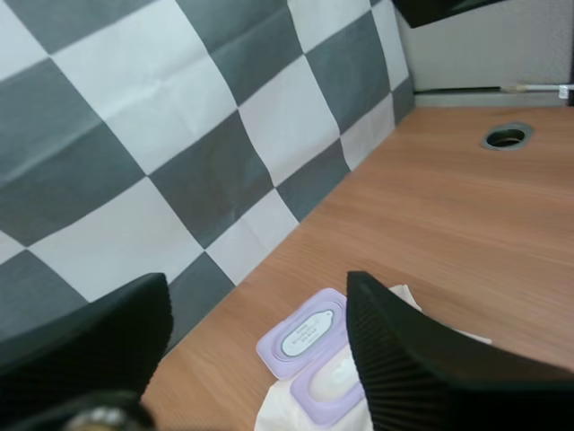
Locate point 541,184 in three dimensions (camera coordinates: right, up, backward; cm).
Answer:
(33.8, 4.0, -47.1)

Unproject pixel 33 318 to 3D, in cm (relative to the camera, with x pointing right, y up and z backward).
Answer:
(-30.4, -12.2, -40.4)

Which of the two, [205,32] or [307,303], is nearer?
[307,303]

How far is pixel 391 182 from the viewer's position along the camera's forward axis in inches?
23.97

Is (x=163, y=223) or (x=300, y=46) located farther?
(x=300, y=46)

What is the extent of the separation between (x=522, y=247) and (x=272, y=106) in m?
0.386

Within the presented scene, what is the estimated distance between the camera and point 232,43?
1.515ft

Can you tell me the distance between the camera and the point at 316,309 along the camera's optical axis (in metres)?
0.389

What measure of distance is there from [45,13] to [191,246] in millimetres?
317

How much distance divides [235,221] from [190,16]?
288 mm

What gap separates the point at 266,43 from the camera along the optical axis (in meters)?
0.496

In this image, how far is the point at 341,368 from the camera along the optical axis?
0.306m

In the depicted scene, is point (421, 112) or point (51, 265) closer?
point (51, 265)

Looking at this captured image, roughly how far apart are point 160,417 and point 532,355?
0.422m

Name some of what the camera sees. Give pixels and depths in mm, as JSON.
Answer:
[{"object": "raised lid", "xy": [305, 331], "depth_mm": 369}]

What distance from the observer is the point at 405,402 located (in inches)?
2.83

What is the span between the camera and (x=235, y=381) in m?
0.428

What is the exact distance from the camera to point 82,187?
1.298ft
